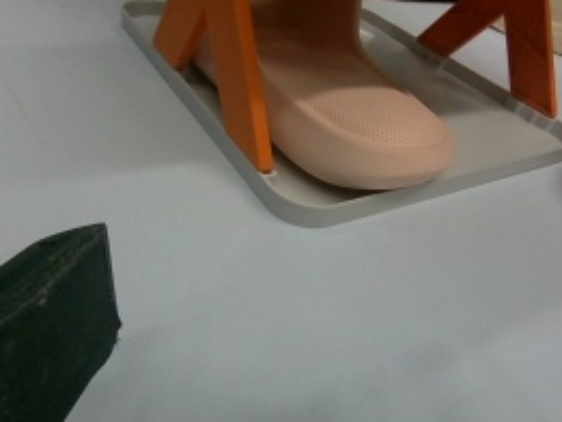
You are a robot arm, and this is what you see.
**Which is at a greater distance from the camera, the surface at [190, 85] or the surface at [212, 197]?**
surface at [190, 85]

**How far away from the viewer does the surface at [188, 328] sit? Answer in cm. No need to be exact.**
16

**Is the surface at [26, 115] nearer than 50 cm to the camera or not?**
Yes.

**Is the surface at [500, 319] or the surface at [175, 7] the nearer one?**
surface at [500, 319]

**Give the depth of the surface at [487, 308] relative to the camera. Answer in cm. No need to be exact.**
19

